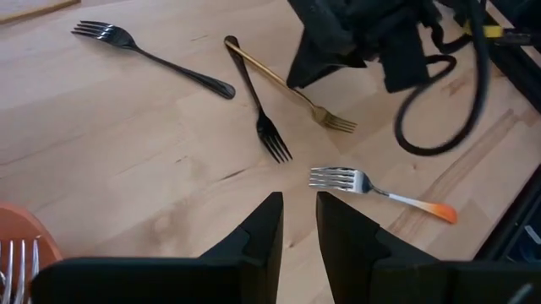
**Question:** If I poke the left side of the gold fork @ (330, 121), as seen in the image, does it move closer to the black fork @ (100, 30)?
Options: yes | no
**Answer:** no

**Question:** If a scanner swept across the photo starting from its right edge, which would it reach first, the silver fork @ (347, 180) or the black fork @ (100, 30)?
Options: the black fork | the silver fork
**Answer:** the silver fork

